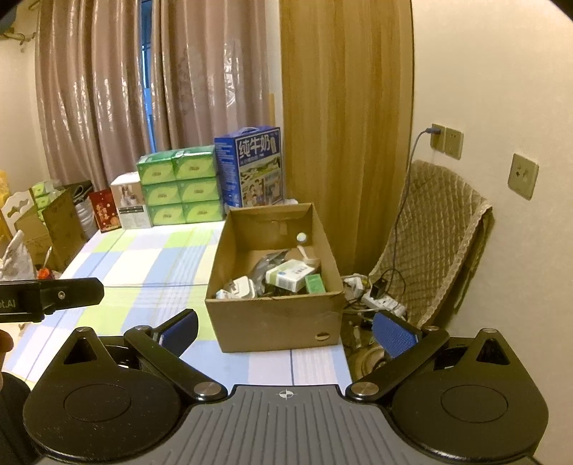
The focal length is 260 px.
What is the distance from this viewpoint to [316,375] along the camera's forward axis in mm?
406

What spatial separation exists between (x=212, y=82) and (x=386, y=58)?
3.658 ft

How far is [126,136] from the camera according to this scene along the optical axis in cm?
150.9

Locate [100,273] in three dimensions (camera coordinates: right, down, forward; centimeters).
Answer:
(-54.8, 7.8, 66.1)

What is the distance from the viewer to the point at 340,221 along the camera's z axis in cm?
108.9

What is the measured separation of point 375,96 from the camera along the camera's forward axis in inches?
32.51

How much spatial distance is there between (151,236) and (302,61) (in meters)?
0.779

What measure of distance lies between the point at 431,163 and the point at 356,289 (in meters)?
0.534

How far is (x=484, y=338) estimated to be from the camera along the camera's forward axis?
0.223 feet

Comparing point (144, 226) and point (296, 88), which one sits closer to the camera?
point (296, 88)

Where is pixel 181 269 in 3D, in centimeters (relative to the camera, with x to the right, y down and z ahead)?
(-27.3, 5.8, 67.4)

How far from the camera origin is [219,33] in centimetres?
124.4

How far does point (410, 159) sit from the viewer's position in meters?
0.954

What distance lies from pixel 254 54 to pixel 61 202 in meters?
1.497

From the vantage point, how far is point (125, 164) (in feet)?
5.313

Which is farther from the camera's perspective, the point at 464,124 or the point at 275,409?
the point at 464,124

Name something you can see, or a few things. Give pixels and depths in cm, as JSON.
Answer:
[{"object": "blue milk carton", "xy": [256, 166], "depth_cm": 83.6}, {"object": "white box", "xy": [131, 204], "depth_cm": 82.1}, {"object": "small green box", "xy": [315, 284], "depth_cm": 51.6}, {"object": "cardboard box", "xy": [273, 322], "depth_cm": 41.1}, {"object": "white-and-green carton", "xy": [288, 275], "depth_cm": 54.3}, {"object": "curtains", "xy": [124, 89], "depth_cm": 131.3}]

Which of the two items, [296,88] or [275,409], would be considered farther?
[296,88]
